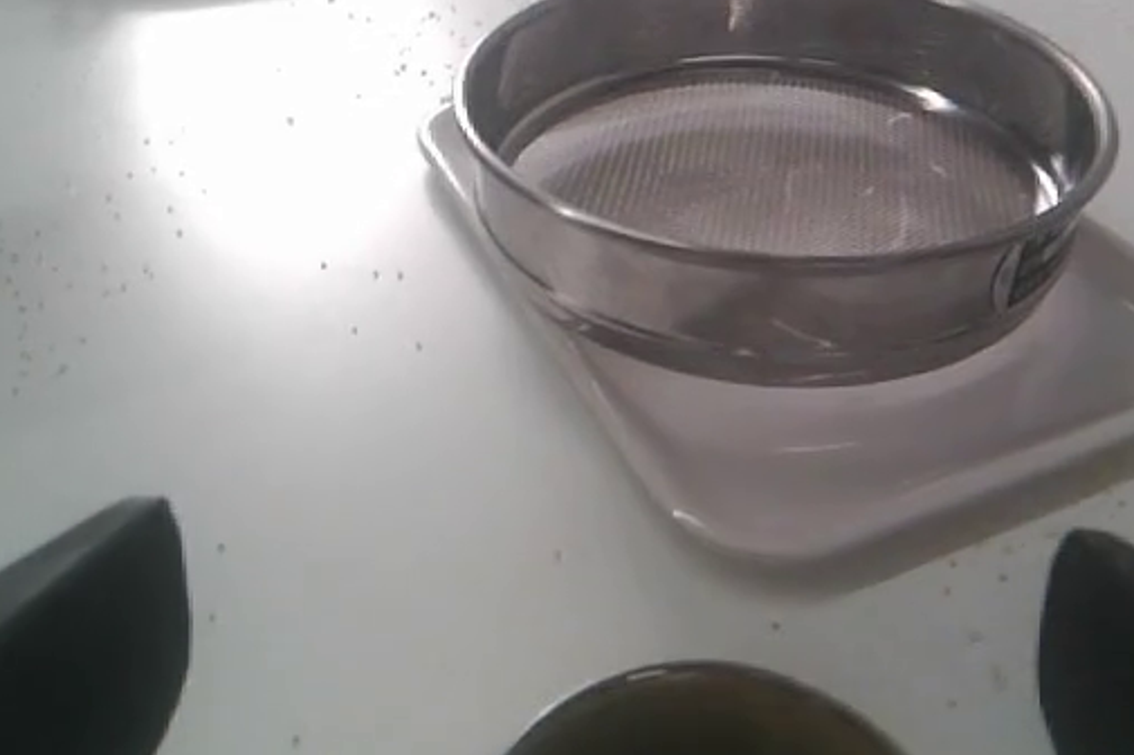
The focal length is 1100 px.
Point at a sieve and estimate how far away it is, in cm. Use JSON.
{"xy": [757, 176], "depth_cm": 42.0}
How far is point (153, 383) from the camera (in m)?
0.33
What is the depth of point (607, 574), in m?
0.28
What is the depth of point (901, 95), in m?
0.45
